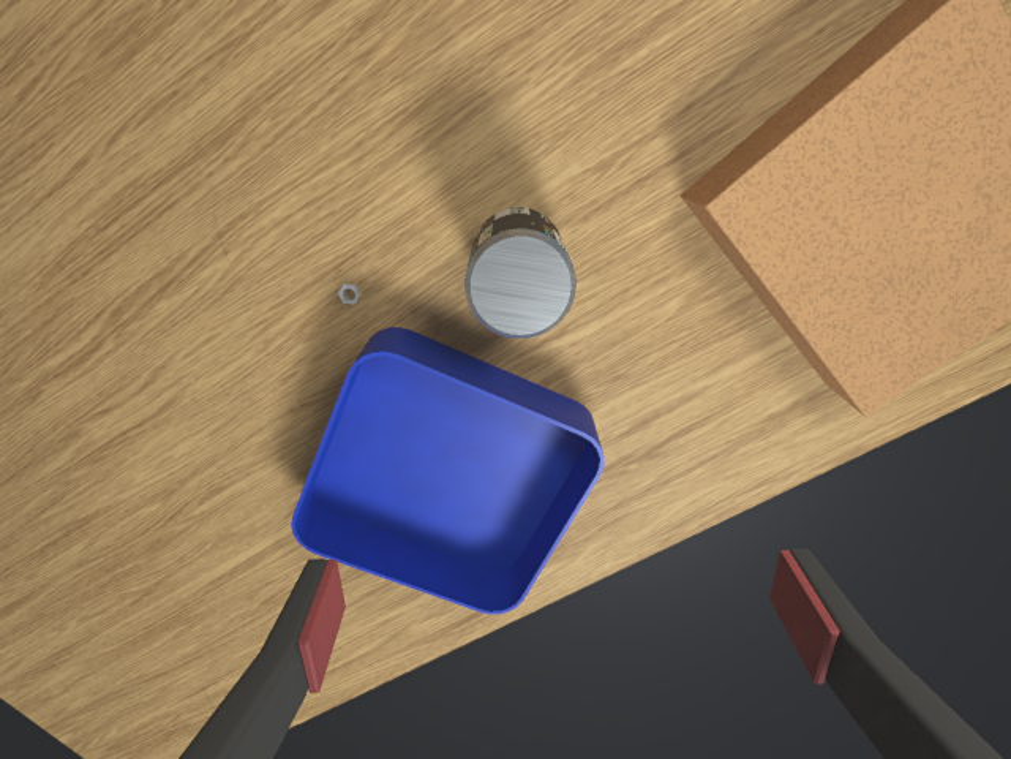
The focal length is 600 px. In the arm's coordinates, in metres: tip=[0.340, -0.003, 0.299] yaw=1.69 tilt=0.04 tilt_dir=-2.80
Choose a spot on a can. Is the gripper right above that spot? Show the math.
Can: at (520, 274)
Spot straight below the gripper: (525, 281)
Error right in the picture ≈ -0.003 m
Error up in the picture ≈ 0.004 m
Picture right, in the arm's axes = (cos(yaw), sin(yaw)) = (cos(1.69), sin(1.69)) = (-0.119, 0.993)
Picture up, in the arm's axes = (-sin(yaw), cos(yaw)) = (-0.993, -0.119)
Move = error right × picture right + error up × picture up = -0.003 × (-0.119, 0.993) + 0.004 × (-0.993, -0.119) = (-0.004, -0.003) m
Goal = tip + move = (0.340, -0.003) + (-0.004, -0.003) = (0.336, -0.006) m
Distance to move = √((-0.004)² + (-0.003)²) = 0.005 m
Lined up (within 0.02 m)? 0.005 < 0.02, so yes
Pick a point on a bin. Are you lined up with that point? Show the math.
Bin: at (446, 473)
Spot straight below the gripper: (525, 281)
Error right in the picture ≈ -0.075 m
Error up in the picture ≈ -0.214 m
Picture right, in the arm's axes = (cos(yaw), sin(yaw)) = (cos(1.69), sin(1.69)) = (-0.119, 0.993)
Picture up, in the arm's axes = (-sin(yaw), cos(yaw)) = (-0.993, -0.119)
Move = error right × picture right + error up × picture up = -0.075 × (-0.119, 0.993) + (-0.214) × (-0.993, -0.119) = (0.221, -0.049) m
Goal = tip + move = (0.340, -0.003) + (0.221, -0.049) = (0.561, -0.052) m
Distance to move = √(0.221² + (-0.049)²) = 0.226 m
Lined up (within 0.02 m)? 0.226 ≥ 0.02, so no
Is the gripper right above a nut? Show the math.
Nut: at (351, 286)
Spot straight below the gripper: (525, 281)
Error right in the picture ≈ -0.142 m
Error up in the picture ≈ -0.028 m
Picture right, in the arm's axes = (cos(yaw), sin(yaw)) = (cos(1.69), sin(1.69)) = (-0.119, 0.993)
Picture up, in the arm's axes = (-sin(yaw), cos(yaw)) = (-0.993, -0.119)
Move = error right × picture right + error up × picture up = -0.142 × (-0.119, 0.993) + (-0.028) × (-0.993, -0.119) = (0.045, -0.138) m
Goal = tip + move = (0.340, -0.003) + (0.045, -0.138) = (0.385, -0.141) m
Distance to move = √(0.045² + (-0.138)²) = 0.145 m
Lined up (within 0.02 m)? 0.145 ≥ 0.02, so no
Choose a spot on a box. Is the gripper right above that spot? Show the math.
Box: at (880, 201)
Spot straight below the gripper: (525, 281)
Error right in the picture ≈ 0.244 m
Error up in the picture ≈ 0.039 m
Picture right, in the arm's axes = (cos(yaw), sin(yaw)) = (cos(1.69), sin(1.69)) = (-0.119, 0.993)
Picture up, in the arm's axes = (-sin(yaw), cos(yaw)) = (-0.993, -0.119)
Move = error right × picture right + error up × picture up = 0.244 × (-0.119, 0.993) + 0.039 × (-0.993, -0.119) = (-0.068, 0.238) m
Goal = tip + move = (0.340, -0.003) + (-0.068, 0.238) = (0.272, 0.235) m
Distance to move = √((-0.068)² + 0.238²) = 0.248 m
Lined up (within 0.02 m)? 0.248 ≥ 0.02, so no
